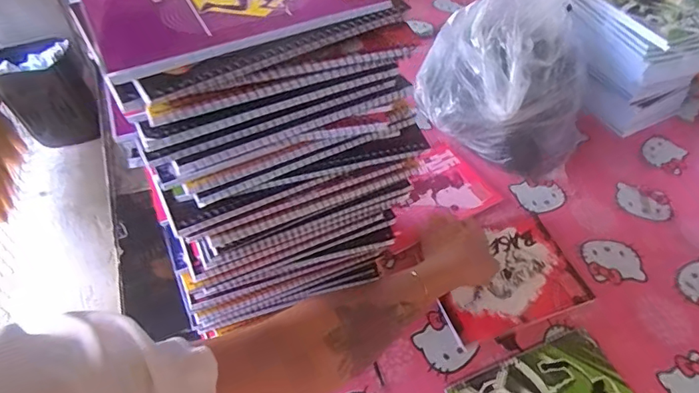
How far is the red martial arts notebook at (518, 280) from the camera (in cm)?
67.2
